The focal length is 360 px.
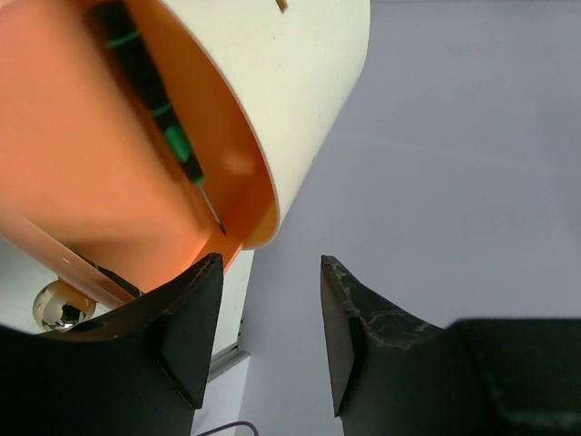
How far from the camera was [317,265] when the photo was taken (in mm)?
715

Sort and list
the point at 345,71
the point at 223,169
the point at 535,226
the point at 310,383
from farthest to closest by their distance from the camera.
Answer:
1. the point at 310,383
2. the point at 535,226
3. the point at 223,169
4. the point at 345,71

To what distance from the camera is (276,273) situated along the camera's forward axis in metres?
0.76

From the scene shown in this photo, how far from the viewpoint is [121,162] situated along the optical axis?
0.19 m

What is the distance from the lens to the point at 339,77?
9.21 inches

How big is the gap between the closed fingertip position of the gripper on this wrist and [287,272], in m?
0.60

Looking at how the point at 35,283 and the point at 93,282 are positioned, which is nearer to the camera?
the point at 93,282

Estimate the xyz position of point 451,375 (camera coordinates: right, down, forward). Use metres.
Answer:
(0.019, 0.017, 0.039)

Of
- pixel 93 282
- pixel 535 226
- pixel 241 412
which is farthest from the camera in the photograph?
pixel 241 412

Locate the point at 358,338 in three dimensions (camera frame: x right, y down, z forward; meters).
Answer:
(0.015, 0.024, 0.072)

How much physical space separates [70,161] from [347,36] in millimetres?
177

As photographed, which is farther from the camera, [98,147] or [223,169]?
[223,169]

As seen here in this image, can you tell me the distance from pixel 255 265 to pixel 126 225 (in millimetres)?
586

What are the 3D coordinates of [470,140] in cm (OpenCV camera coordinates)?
(31.0, -13.4, 58.6)

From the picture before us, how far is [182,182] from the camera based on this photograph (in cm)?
23.0

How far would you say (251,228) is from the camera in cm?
26.0

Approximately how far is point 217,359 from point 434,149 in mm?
564

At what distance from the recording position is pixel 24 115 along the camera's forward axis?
142mm

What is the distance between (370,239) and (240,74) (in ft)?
1.83

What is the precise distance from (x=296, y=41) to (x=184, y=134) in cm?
7.9

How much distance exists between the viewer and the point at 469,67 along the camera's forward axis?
581mm

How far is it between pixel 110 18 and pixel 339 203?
56.5 cm

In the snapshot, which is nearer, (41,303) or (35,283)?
(41,303)

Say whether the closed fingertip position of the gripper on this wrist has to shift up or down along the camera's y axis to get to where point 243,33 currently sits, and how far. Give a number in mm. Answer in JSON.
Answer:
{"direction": "up", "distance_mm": 95}

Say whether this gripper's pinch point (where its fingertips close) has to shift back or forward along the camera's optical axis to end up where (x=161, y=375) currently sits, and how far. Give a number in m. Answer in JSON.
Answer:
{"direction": "back", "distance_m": 0.072}

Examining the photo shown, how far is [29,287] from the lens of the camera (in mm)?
337

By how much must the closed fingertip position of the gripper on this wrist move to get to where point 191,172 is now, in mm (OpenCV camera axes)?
(-48, -45, 56)
